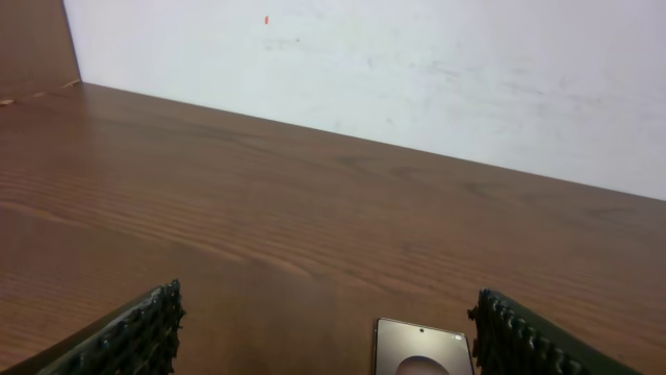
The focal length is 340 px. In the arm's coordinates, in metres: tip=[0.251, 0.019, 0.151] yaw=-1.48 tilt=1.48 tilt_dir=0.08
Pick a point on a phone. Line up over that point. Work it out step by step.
Phone: at (417, 349)
Going straight down, the gripper lands: below the picture
Offset right in the picture ≈ 0.092 m
Offset up in the picture ≈ 0.096 m
Picture right, in the arm's axes = (cos(yaw), sin(yaw)) = (cos(-1.48), sin(-1.48)) = (0.091, -0.996)
Picture up, in the arm's axes = (-sin(yaw), cos(yaw)) = (0.996, 0.091)
Move = offset right · picture right + offset up · picture up = 0.092 · (0.091, -0.996) + 0.096 · (0.996, 0.091) = (0.104, -0.083) m
Target = tip + move = (0.251, 0.019) + (0.104, -0.083) = (0.355, -0.064) m
Length of the move = √(0.104² + (-0.083)²) = 0.133 m
Lined up to begin with (within 0.02 m)? 0.133 ≥ 0.02, so no
